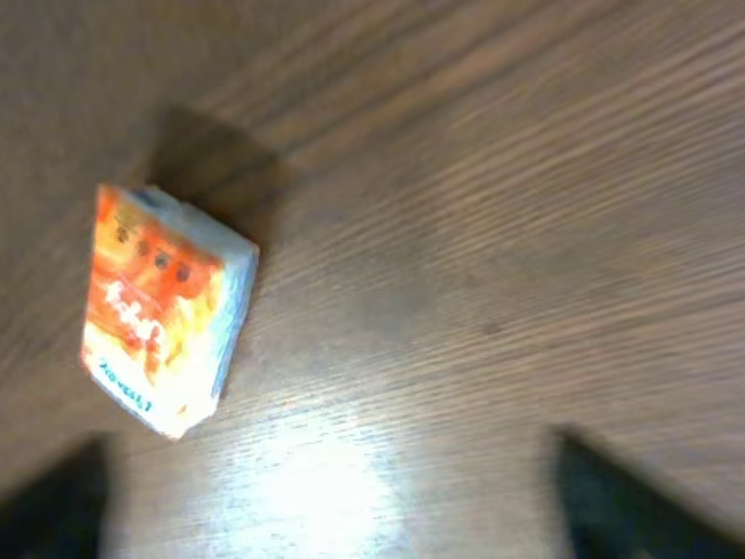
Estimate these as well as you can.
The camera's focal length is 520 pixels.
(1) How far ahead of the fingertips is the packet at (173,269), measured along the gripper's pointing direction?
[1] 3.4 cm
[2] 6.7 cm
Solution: [2]
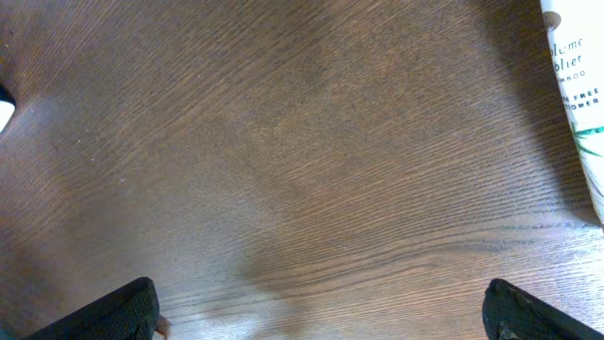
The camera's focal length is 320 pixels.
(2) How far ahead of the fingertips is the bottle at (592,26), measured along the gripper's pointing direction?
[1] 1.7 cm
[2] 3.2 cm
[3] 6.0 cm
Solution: [3]
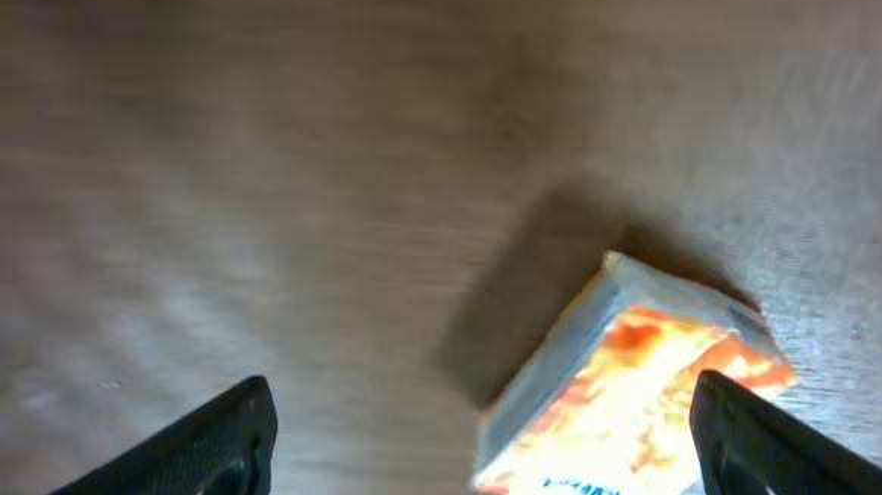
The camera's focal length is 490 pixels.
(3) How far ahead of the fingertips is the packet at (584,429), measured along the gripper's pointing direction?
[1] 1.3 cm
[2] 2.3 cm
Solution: [2]
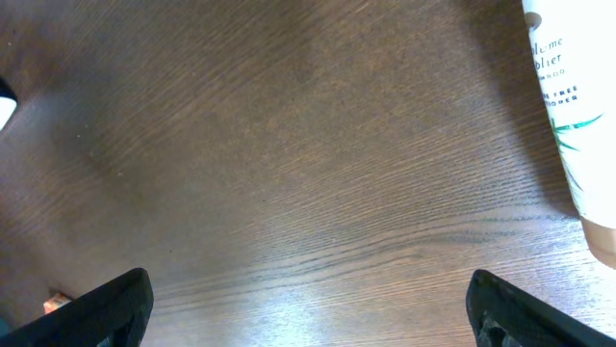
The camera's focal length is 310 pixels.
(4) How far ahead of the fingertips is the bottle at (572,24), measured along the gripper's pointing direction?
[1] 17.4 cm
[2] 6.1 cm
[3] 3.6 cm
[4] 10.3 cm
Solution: [2]
